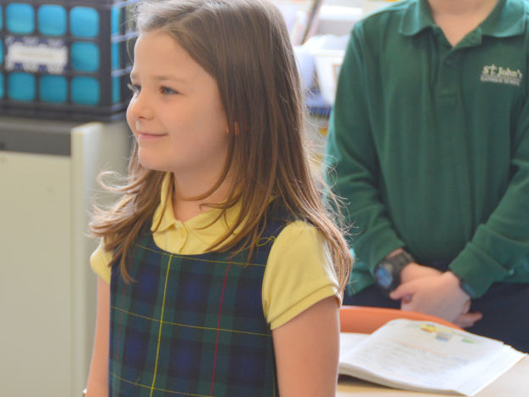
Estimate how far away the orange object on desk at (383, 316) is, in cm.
508.0
